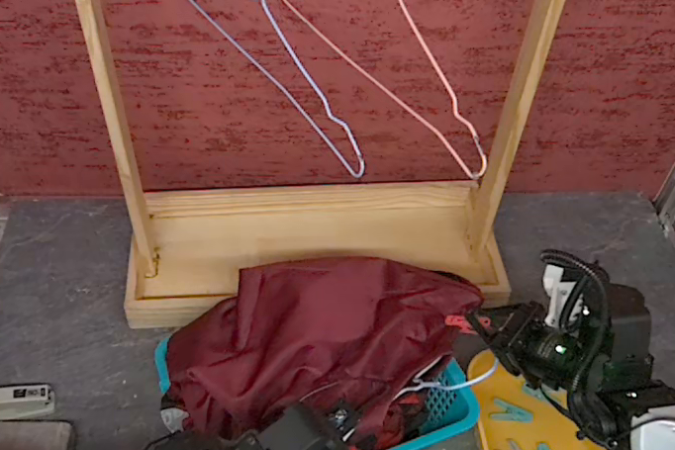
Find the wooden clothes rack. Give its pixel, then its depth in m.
(177, 242), 1.179 m
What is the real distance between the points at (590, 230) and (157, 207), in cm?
72.5
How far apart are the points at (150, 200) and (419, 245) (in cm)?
44.5
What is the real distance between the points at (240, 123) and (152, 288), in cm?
29.6
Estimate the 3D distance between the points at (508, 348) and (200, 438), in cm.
37.5
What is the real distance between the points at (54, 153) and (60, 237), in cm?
14.1
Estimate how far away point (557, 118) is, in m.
1.122
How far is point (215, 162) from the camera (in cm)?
119.4
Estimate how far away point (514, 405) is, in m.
0.976
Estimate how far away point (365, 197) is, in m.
1.186
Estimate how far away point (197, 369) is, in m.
0.809
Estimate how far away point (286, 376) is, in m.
0.831
